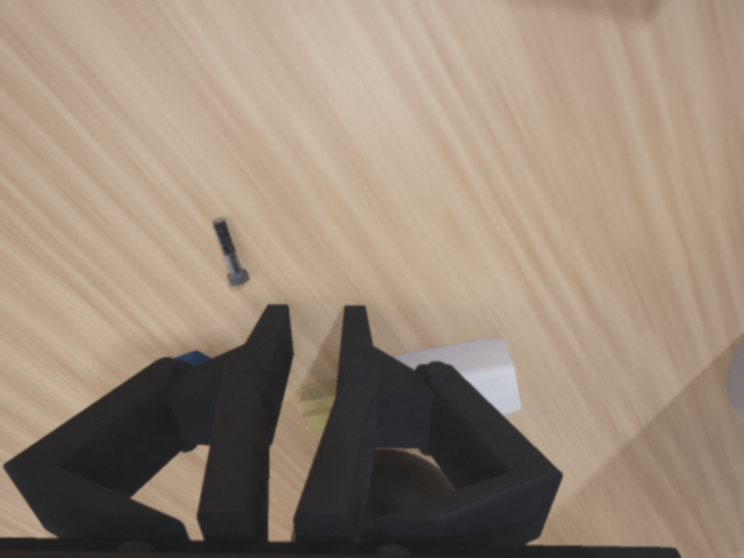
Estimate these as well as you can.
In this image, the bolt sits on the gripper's left.
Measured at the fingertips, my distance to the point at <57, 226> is 6.7cm.
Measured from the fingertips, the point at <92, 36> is 7.8cm away.
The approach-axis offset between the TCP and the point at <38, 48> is 0.6cm.
